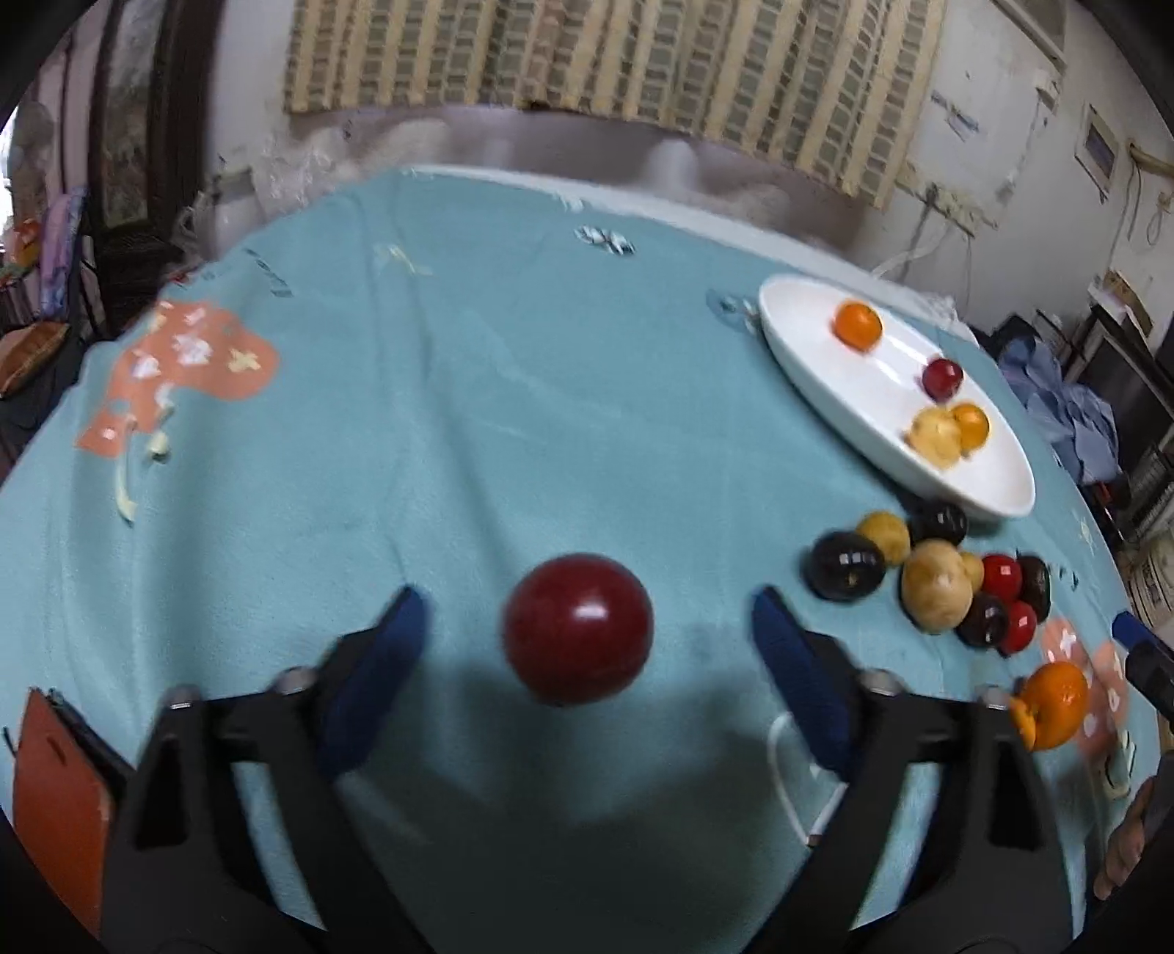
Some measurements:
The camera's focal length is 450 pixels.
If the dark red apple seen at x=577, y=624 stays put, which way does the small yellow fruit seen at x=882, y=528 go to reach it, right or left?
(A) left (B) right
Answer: A
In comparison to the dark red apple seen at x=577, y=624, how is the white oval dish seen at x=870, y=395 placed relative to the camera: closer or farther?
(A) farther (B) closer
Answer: A
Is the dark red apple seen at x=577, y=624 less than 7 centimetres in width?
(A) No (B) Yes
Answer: B
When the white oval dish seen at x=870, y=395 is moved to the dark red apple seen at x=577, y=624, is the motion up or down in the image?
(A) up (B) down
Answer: B
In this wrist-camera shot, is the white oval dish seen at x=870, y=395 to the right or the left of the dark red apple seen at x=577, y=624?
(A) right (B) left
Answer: A
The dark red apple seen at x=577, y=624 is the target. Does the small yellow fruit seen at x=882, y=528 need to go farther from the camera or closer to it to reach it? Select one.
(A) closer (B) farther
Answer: A
